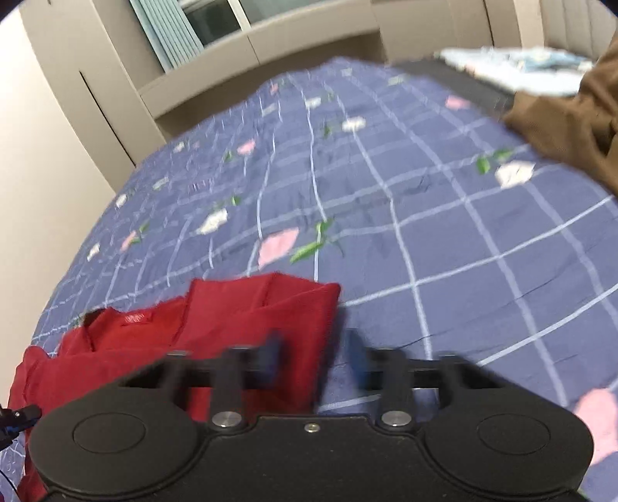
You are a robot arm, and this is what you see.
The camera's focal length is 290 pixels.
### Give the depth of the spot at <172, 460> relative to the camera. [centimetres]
4.0 centimetres.

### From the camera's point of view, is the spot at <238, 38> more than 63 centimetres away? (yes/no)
Yes.

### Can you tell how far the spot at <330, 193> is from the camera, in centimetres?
29.3 centimetres.

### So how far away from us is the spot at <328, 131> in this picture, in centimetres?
41.8 centimetres.

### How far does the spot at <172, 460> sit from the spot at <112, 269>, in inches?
18.2 inches.

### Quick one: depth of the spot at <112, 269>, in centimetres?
39.1 centimetres.

